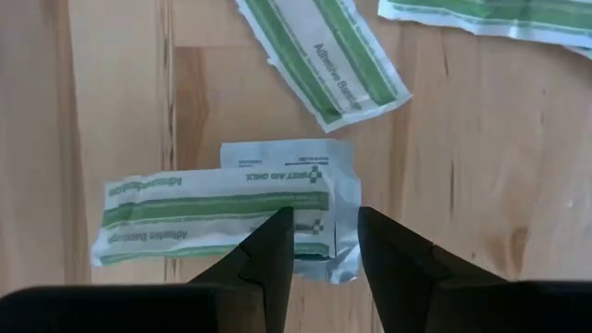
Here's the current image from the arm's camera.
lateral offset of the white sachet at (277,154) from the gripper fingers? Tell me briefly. Approximately 2cm left.
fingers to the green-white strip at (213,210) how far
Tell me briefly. 4cm from the fingertips.
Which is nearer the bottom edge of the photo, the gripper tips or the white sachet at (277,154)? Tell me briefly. The gripper tips are nearer the bottom of the photo than the white sachet at (277,154).
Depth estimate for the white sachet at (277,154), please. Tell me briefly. Maybe 11cm.
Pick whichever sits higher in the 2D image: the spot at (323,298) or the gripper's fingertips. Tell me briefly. In the 2D image, the gripper's fingertips appear higher than the spot at (323,298).
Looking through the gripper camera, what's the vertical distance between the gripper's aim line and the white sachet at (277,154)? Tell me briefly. Looks like 2cm up.
